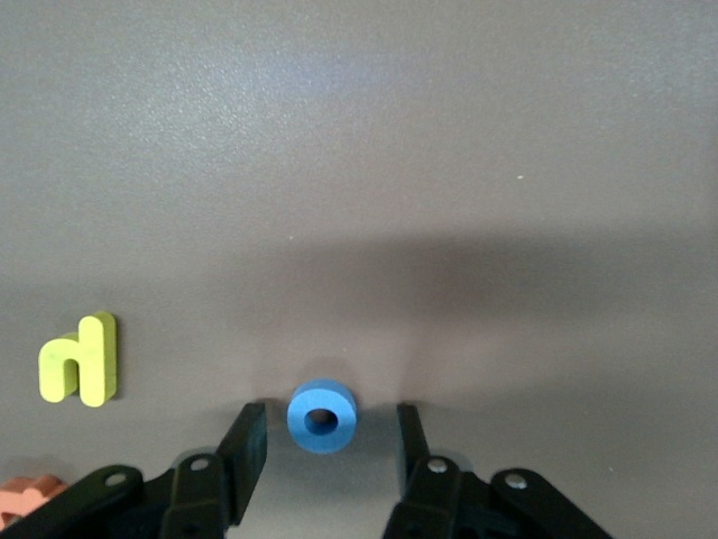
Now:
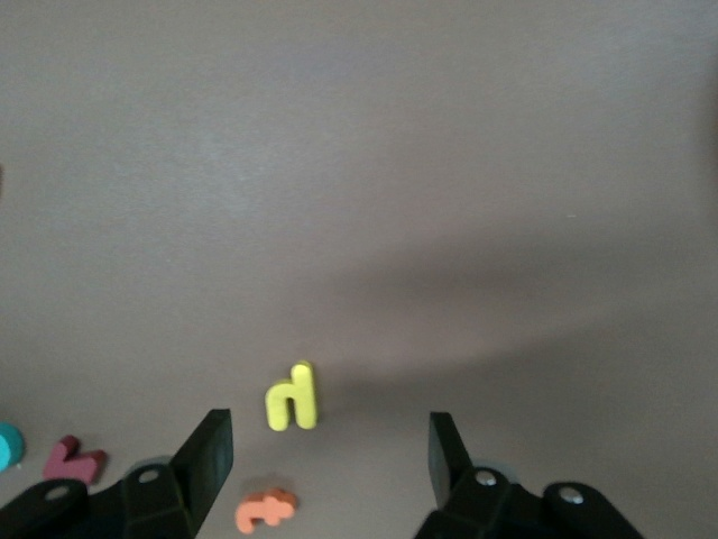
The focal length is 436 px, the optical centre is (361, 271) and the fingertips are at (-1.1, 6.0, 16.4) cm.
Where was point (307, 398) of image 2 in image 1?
[97, 364]
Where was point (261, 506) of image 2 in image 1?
[19, 499]
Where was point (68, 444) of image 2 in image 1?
out of view
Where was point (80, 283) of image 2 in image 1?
out of view
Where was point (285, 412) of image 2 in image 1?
[64, 378]
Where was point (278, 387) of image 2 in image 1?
[58, 344]
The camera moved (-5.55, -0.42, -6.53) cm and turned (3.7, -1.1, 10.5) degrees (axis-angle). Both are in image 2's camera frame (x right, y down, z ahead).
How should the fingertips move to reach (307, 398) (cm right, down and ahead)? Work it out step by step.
In image 1: (97, 364)
Lens distortion: small
Corrected for the turn = (97, 364) rotated by (-3.7, 1.1, -10.5) degrees = (127, 439)
Parallax in x = 127 − 307 = -180 px
Pixels from centre = 127 − 361 = -234 px
Depth = (focal length × move right − pixels from centre × move ahead) / parallax = (436 × (-5.55) − (-234) × (-6.53)) / (-180) = (-2419.8 − 1528.02) / (-180) = -3947.82 / (-180) = 21.9 cm
Right of the camera = (x − centre x) × depth / focal length = (307 − 361) × 21.9 / 436 = -2.7 cm
Down from the camera = (y − centre y) × depth / focal length = (398 − 271) × 21.9 / 436 = 6.4 cm
From the fingertips = (right, down, depth) − fingertips = (-2.7, 6.4, 21.9) − (-1.1, 6.0, 16.4) = (-1.6, 0.4, 5.5) cm
If I closed now, would that point be between the fingertips? no
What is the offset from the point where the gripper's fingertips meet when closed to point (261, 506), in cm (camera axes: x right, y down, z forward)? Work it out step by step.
In image 1: (19, 499)
Lens distortion: small
Corrected for the turn = (19, 499) rotated by (-3.7, 1.1, -10.5) degrees = (69, 593)
Parallax in x = 69 − 261 = -192 px
Pixels from centre = 69 − 361 = -292 px
Depth = (focal length × move right − pixels from centre × move ahead) / parallax = (436 × (-5.55) − (-292) × (-6.53)) / (-192) = (-2419.8 − 1906.76) / (-192) = -4326.56 / (-192) = 22.5 cm
Right of the camera ≈ -5.2 cm
Down from the camera ≈ 12.3 cm
From the fingertips = (right, down, depth) − fingertips = (-5.2, 12.3, 22.5) − (-1.1, 6.0, 16.4) = (-4.1, 6.3, 6.1) cm
If I closed now, would that point be between the fingertips? no
